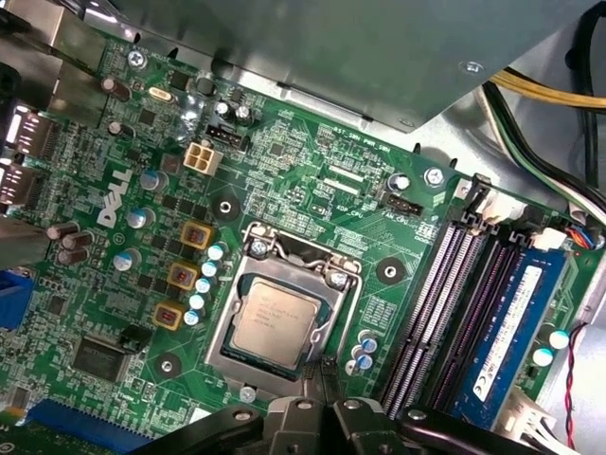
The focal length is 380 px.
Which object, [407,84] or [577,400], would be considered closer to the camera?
[407,84]

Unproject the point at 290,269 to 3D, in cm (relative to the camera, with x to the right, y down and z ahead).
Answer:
(-0.5, 1.6, 15.6)

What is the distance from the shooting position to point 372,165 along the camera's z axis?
15.7 cm

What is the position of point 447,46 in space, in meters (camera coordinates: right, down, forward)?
(0.033, -0.042, 0.084)

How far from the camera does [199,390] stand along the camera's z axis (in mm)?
164

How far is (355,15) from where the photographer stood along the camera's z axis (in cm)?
8.6

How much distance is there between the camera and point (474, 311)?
0.502 ft

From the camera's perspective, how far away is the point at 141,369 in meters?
0.164

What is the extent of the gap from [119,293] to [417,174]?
138 mm

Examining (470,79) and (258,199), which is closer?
(470,79)

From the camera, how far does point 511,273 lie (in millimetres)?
148

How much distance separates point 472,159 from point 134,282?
157 millimetres

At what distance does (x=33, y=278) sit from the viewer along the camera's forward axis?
0.162 metres

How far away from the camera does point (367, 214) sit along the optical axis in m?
0.158

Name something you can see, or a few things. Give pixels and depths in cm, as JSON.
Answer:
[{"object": "green board", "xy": [283, 161], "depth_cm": 15.7}, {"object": "cpu", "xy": [276, 328], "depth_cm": 15.7}, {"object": "blue memory stick", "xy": [507, 321], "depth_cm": 14.2}]

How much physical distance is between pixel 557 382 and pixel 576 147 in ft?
0.343

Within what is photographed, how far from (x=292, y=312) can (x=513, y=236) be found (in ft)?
0.303
